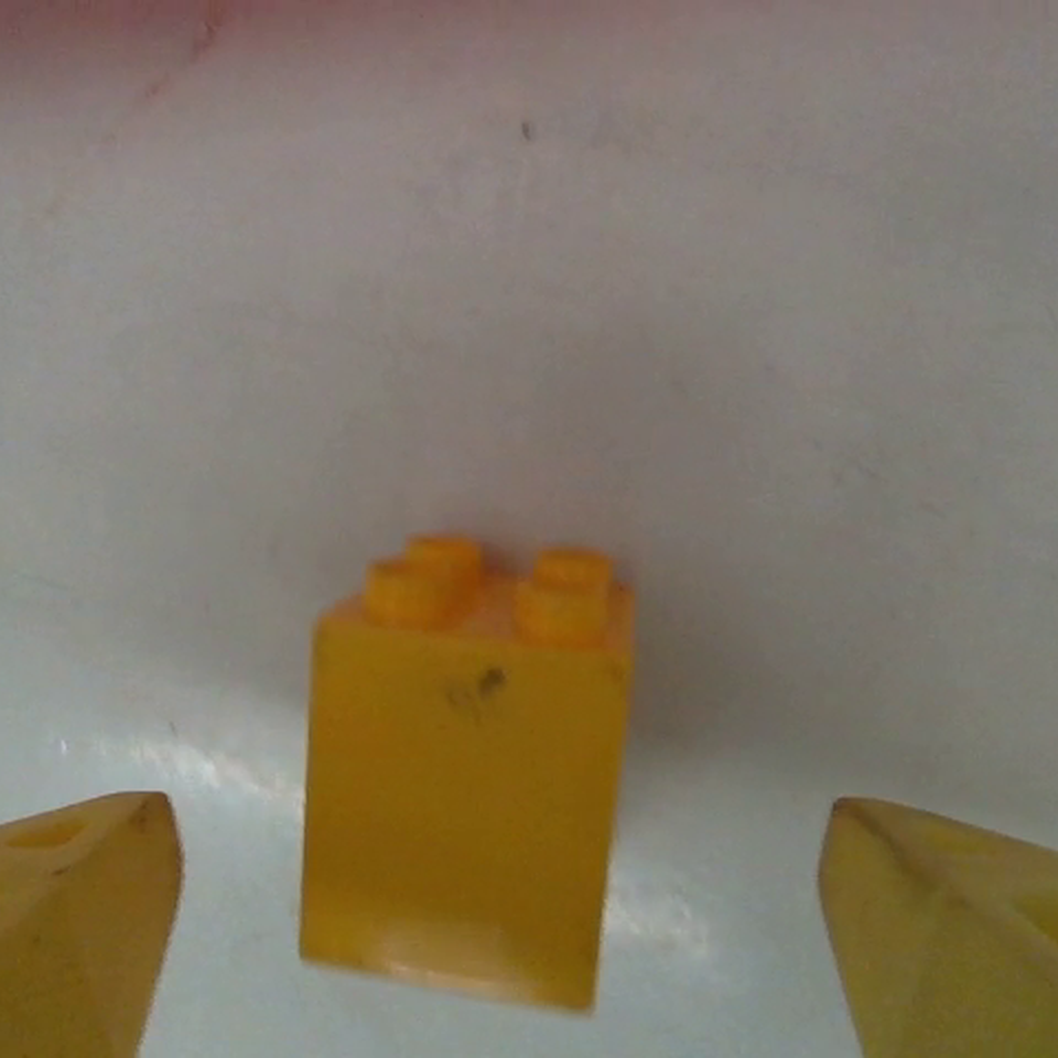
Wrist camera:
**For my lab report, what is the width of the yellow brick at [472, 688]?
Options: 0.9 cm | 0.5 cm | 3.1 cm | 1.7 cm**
3.1 cm

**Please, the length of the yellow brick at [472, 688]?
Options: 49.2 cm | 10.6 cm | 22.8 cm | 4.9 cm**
4.9 cm

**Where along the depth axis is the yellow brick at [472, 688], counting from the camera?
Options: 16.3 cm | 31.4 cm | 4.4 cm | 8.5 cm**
8.5 cm

